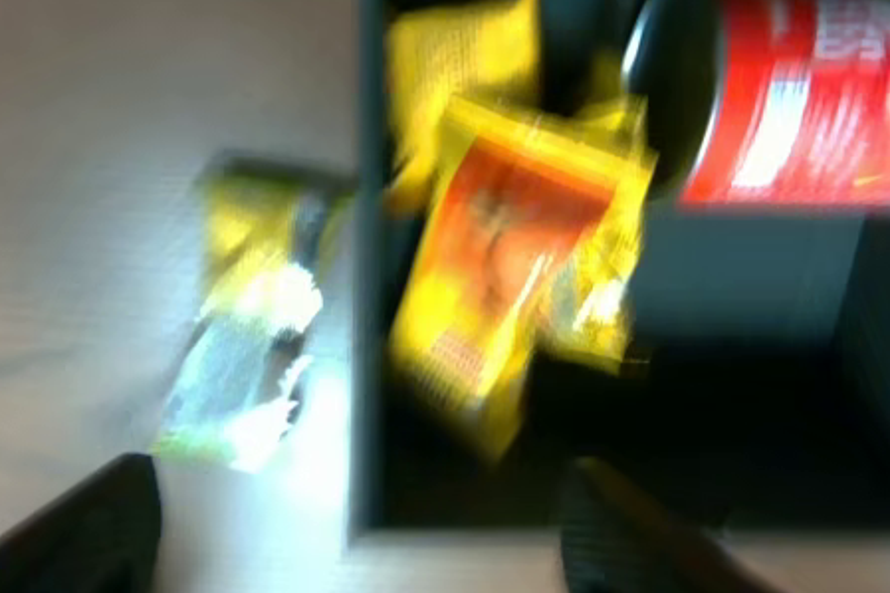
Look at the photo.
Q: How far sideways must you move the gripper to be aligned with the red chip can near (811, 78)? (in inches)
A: About 5 in to the right, I think.
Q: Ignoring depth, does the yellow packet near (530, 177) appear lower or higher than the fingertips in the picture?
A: The yellow packet near (530, 177) is higher in the picture.
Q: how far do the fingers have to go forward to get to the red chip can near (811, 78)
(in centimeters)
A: About 9 cm along the axis.
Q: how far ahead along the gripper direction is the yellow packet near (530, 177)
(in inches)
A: Still 5 in.
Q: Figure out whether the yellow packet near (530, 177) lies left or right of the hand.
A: Hmm, right.
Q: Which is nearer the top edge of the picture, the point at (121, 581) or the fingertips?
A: The fingertips are closer to the top edge than the point at (121, 581).
